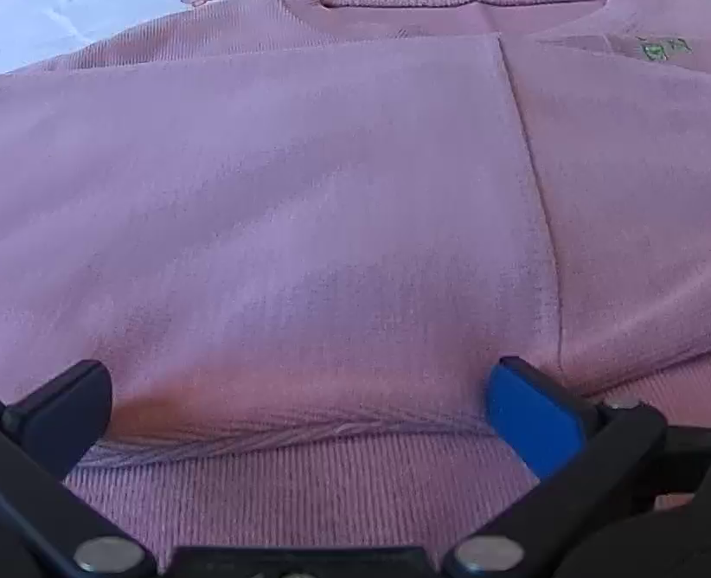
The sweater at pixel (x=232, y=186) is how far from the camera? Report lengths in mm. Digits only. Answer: 186
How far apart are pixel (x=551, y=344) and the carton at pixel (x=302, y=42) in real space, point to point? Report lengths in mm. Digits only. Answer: not visible
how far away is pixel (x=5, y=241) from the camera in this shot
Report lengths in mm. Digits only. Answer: 173
